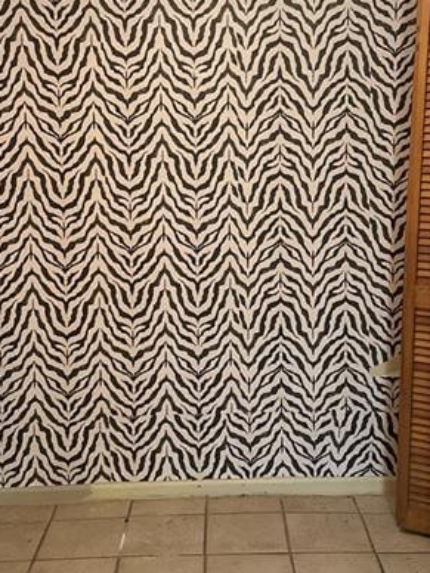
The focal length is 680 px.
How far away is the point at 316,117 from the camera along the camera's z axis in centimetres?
268

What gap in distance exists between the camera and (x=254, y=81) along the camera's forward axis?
2644 mm

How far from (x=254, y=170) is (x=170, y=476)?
53.0 inches

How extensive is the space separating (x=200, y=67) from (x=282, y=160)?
500mm

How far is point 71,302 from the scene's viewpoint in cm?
281

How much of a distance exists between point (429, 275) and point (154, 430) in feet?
4.29

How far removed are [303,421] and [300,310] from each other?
0.48 meters

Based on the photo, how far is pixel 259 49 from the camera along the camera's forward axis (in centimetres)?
262

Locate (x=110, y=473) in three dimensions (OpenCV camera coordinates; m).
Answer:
(-0.44, 0.78, 2.97)

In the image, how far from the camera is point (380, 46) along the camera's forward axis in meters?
2.63

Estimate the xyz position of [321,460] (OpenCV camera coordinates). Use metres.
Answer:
(0.46, 0.74, 2.97)

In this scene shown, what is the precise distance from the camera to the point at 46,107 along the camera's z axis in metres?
2.64

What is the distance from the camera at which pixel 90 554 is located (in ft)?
8.55

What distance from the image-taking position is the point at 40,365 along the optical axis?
286 cm

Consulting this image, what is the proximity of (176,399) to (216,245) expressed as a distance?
0.67 meters

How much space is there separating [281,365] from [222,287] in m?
0.42

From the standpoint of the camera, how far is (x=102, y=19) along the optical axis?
259 centimetres

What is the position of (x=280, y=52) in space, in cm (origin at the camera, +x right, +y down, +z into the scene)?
(26, -94, 262)
